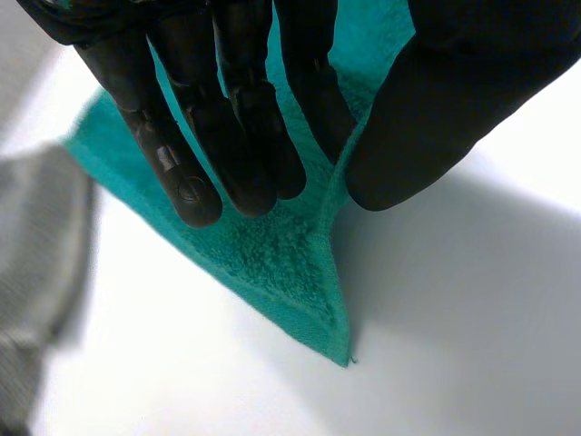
[request] Which sits closer to the camera, the surface at [446, 357] or the surface at [270, 356], in this frame?
A: the surface at [446, 357]
B: the surface at [270, 356]
[reply] A
[request] Depth to the surface at [452, 206], please.
A: 10.5 cm
B: 5.6 cm
C: 19.9 cm
[reply] C
[request] Which is further into the scene, the surface at [108, 268] or the surface at [204, 333]?
A: the surface at [204, 333]
B: the surface at [108, 268]
[reply] B
[request] For the surface at [103, 292] and the surface at [156, 420], whose distance to the camera is larger?
A: the surface at [103, 292]
B: the surface at [156, 420]
[reply] A
[request] What distance separates the surface at [446, 357] from the surface at [156, 420]?
A: 17.6 cm
B: 4.2 cm
C: 8.6 cm
[reply] A
